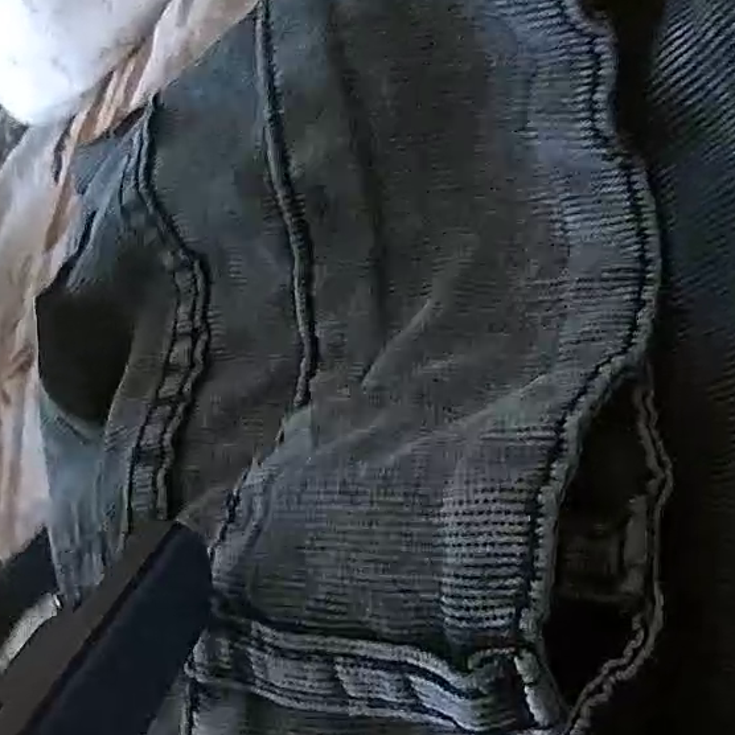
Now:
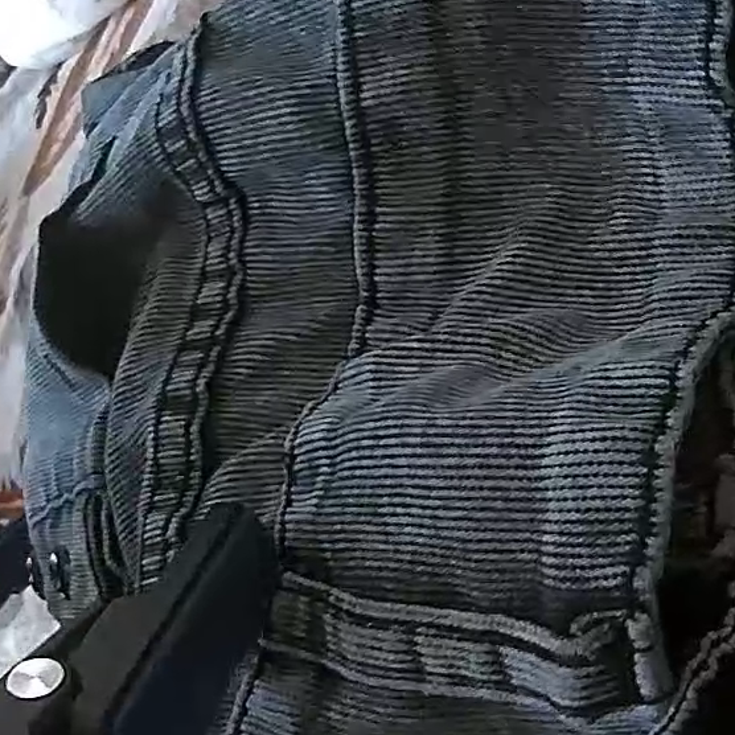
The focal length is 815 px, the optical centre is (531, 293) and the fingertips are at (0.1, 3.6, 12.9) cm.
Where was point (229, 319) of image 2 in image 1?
[194, 376]
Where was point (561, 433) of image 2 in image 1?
[457, 484]
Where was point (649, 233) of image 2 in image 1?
[559, 277]
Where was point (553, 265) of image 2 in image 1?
[473, 312]
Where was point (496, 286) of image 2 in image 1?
[421, 336]
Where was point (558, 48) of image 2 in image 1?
[467, 105]
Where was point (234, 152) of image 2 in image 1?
[190, 223]
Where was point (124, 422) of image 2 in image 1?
[111, 473]
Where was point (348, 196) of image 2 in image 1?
[288, 259]
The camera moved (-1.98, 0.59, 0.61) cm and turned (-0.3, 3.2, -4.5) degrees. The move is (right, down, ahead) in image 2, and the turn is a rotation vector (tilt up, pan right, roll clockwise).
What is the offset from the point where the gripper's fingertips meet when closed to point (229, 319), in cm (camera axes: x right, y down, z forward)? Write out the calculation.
In image 1: (194, 376)
Lens distortion: too large to triangulate
Estimated depth ~ 13.4 cm
Right of the camera ~ -5.2 cm
Down from the camera ~ 0.4 cm
From the fingertips = (right, down, depth) - fingertips = (-5.2, 0.4, 13.4) - (0.1, 3.6, 12.9) = (-5.3, -3.2, 0.5) cm
Between the fingers? no
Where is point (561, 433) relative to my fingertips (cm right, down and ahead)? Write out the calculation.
In image 1: (457, 484)
Lens distortion: small
With the camera's turn undone = (457, 484) rotated by (0.3, -3.2, 4.5) degrees = (396, 473)
Shift in x = 396 - 561 = -165 px
Pixels from centre = 396 - 531 = -135 px
Depth = (focal length * move right - pixels from centre * move ahead) / shift = (815 * (-1.98) - (-135) * 0.61) / (-165) = (-1613.7 - (-82.35)) / (-165) = -1531.35 / (-165) = 9.3 cm
Right of the camera = (x - centre x) * depth / focal length = (561 - 531) * 9.3 / 815 = 0.3 cm
Down from the camera = (y - centre y) * depth / focal length = (433 - 293) * 9.3 / 815 = 1.6 cm
From the fingertips = (right, down, depth) - fingertips = (0.3, 1.6, 9.3) - (0.1, 3.6, 12.9) = (0.2, -2.0, -3.6) cm
Between the fingers? no
